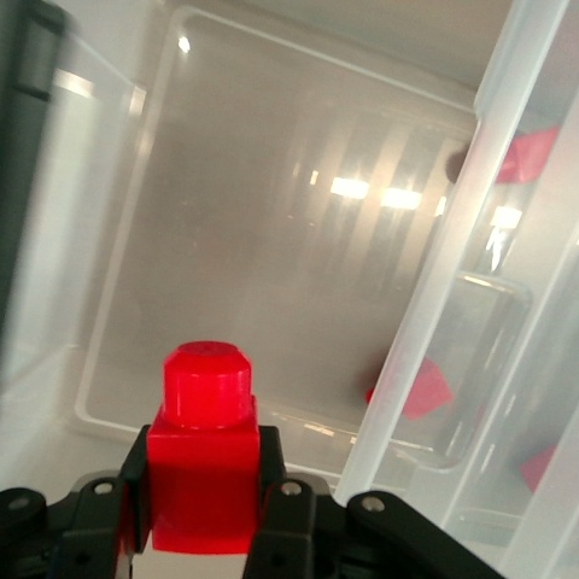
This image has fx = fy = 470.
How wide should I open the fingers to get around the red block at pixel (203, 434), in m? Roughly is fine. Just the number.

0.03

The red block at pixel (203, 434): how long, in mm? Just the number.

59

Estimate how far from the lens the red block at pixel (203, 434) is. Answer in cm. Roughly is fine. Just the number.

13

